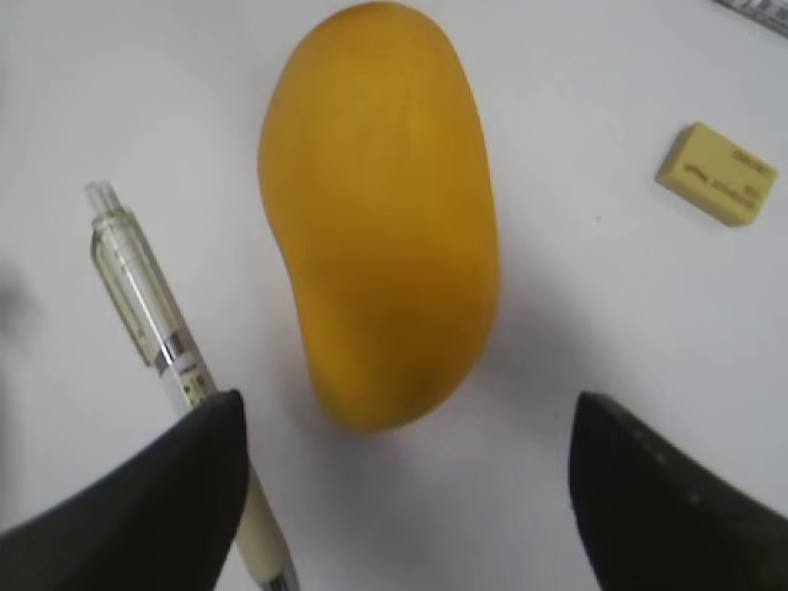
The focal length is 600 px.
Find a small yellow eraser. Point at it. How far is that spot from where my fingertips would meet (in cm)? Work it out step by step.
Where the fingertips would meet: pixel (408, 452), depth ≈ 12.0 cm
Small yellow eraser: pixel (707, 169), depth ≈ 19.9 cm
Forward = object depth - fingertip depth = 19.9 - 12.0 = 7.9 cm
Right of the fingertips ≈ 9.9 cm
Down from the fingertips ≈ -6.9 cm
Distance = √(forward² + right² + down²) = √(7.9² + 9.9² + (-6.9)²) = 14.4 cm
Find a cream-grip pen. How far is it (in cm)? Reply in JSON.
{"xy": [127, 265], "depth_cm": 18.7}
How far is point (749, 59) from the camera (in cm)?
21.3
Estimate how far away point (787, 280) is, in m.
0.212
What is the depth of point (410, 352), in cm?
15.0
